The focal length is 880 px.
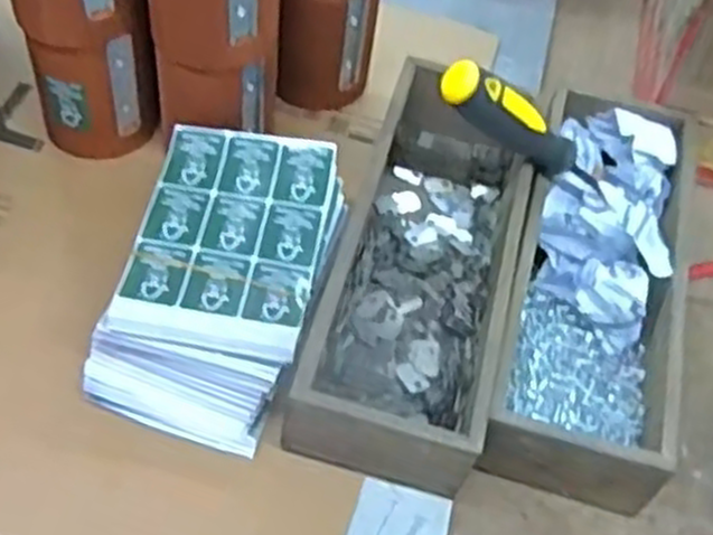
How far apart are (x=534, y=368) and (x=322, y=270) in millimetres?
141

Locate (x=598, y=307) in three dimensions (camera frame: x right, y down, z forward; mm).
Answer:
(147, 24, 541)

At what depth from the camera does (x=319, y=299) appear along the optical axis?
48.7cm

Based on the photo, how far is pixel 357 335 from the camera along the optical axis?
0.509 metres

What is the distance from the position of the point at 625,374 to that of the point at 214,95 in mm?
307

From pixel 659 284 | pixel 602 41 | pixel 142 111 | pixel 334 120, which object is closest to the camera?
pixel 659 284

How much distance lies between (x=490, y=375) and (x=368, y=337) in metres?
0.077

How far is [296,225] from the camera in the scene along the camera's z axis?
0.517m

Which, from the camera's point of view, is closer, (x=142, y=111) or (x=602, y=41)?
(x=142, y=111)

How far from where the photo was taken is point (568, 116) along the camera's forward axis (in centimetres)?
63.2

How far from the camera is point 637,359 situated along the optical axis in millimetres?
542

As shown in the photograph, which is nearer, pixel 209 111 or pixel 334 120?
pixel 209 111

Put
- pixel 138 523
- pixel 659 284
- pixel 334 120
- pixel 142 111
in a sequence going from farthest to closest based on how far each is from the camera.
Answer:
1. pixel 334 120
2. pixel 142 111
3. pixel 659 284
4. pixel 138 523

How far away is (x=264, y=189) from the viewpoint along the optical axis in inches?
20.90

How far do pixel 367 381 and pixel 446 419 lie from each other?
0.157ft

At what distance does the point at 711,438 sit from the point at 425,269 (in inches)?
7.91

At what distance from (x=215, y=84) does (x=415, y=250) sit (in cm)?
16.5

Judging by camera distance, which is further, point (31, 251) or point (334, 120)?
point (334, 120)

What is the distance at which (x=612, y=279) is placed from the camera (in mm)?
539

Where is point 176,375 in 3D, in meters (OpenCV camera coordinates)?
(-0.099, 0.059, 0.480)

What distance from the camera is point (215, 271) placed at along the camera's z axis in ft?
1.613

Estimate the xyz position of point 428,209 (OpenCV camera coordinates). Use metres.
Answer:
(0.049, -0.039, 0.600)

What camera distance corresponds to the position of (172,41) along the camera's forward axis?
54.0cm
